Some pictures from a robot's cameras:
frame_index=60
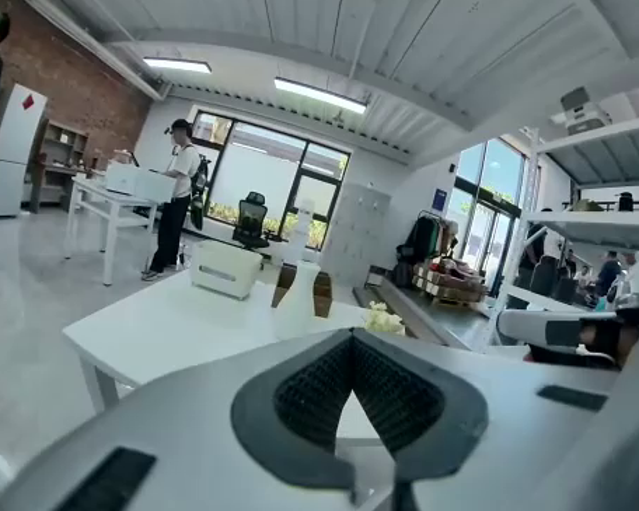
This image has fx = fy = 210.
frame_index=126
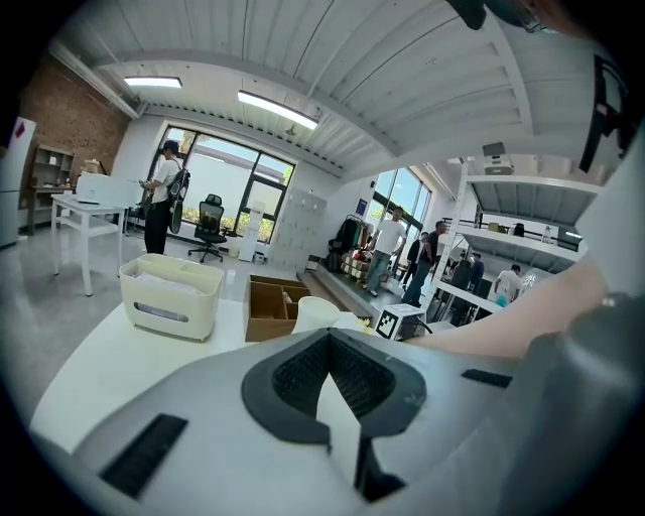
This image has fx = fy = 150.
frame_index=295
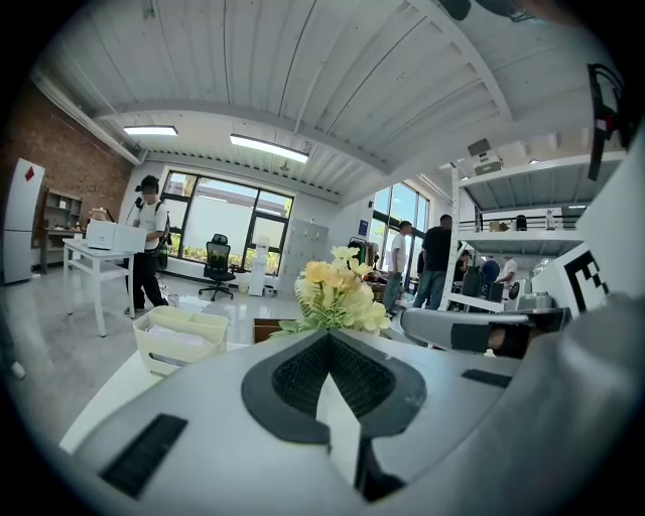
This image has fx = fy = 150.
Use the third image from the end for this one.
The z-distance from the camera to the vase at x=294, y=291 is 0.51 meters.
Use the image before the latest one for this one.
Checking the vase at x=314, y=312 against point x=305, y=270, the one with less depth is the vase at x=314, y=312.
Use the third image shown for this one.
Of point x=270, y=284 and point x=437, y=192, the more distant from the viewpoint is point x=437, y=192.
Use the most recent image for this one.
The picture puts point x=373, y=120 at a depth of 1.48 meters.
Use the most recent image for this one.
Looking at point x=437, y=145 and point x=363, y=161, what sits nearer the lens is point x=437, y=145.
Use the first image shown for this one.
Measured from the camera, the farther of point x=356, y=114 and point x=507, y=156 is point x=507, y=156.
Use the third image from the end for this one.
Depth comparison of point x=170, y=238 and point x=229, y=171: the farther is point x=229, y=171.
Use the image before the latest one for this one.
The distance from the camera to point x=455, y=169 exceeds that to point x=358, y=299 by 1.57 meters.
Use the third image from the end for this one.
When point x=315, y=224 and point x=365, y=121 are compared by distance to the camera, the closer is point x=365, y=121.
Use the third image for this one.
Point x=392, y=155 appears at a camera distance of 2.03 meters.
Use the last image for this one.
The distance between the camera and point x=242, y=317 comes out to 1.96 meters.
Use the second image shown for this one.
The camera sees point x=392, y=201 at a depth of 4.81 meters.
